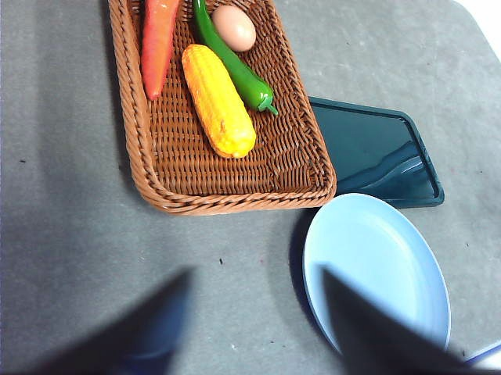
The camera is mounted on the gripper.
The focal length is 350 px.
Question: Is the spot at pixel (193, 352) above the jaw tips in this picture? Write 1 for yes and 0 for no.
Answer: 0

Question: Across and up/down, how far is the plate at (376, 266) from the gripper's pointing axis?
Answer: 0.139 m to the right, 0.162 m down

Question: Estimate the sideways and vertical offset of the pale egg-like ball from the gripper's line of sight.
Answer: 0.027 m to the left, 0.101 m up

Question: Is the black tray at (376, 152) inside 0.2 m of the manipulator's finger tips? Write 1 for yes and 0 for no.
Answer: 0

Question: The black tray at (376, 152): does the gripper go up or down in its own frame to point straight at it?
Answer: down

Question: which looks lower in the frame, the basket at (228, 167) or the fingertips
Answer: the fingertips

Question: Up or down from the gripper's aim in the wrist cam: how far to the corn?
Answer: 0.030 m up

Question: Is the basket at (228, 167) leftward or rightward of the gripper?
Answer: left

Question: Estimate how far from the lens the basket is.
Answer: approx. 0.366 m

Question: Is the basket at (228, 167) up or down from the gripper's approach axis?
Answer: down

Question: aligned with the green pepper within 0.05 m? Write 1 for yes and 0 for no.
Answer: 0

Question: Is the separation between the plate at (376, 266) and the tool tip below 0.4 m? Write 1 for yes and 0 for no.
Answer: 1

